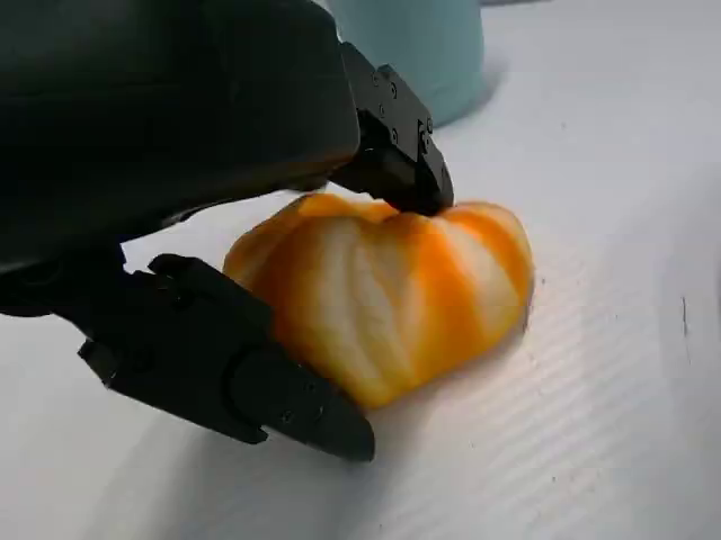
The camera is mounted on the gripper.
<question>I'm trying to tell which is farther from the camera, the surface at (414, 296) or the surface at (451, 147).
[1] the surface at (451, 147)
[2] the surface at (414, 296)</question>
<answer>[1] the surface at (451, 147)</answer>
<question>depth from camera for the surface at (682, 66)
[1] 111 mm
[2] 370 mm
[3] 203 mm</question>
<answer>[3] 203 mm</answer>
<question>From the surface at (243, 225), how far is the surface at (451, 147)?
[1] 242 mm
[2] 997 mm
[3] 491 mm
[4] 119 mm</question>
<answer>[4] 119 mm</answer>
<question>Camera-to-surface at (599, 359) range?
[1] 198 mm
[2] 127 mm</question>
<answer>[2] 127 mm</answer>
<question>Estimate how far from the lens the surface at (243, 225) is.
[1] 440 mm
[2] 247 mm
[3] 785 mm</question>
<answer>[2] 247 mm</answer>
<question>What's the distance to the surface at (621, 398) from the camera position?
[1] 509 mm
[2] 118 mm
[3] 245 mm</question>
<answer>[2] 118 mm</answer>
